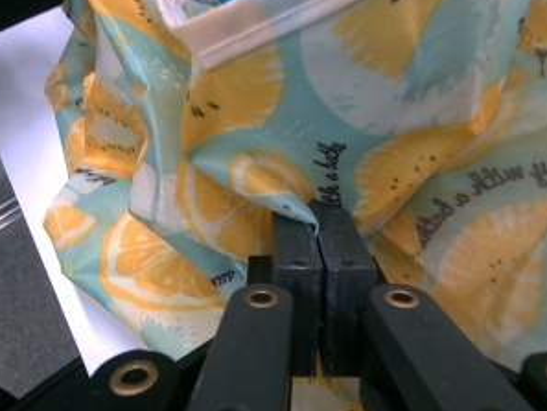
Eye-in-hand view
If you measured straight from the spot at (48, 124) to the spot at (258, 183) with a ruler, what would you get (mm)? Roughly 168 mm
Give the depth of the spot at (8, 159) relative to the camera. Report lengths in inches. Roughly 7.7 in
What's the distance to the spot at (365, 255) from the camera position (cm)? Roughly 8.1 cm
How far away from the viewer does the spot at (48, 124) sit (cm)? Roughly 20.7 cm
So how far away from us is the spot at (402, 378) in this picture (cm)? Roughly 5.6 cm
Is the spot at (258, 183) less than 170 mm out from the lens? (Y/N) Y
